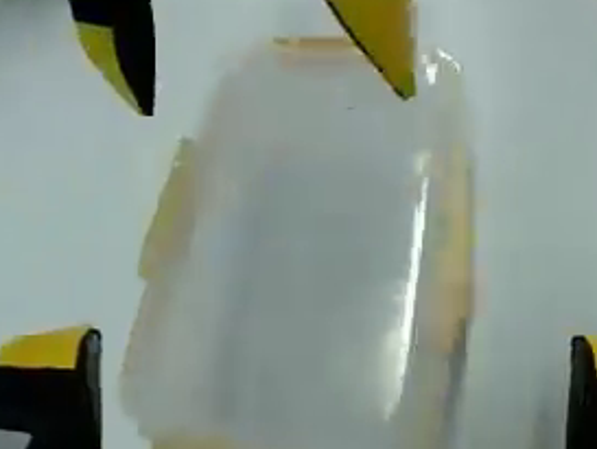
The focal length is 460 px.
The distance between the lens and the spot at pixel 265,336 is 9.1 in.
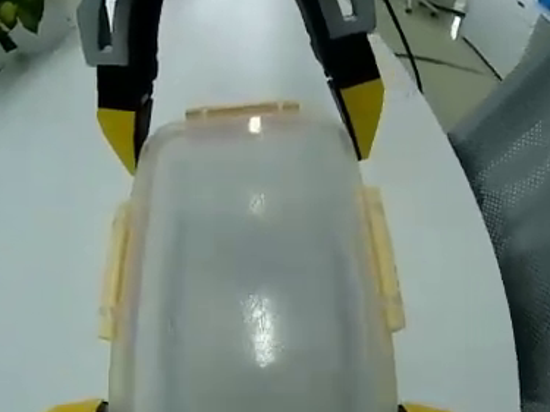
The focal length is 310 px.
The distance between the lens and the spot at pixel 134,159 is 5.6 in.
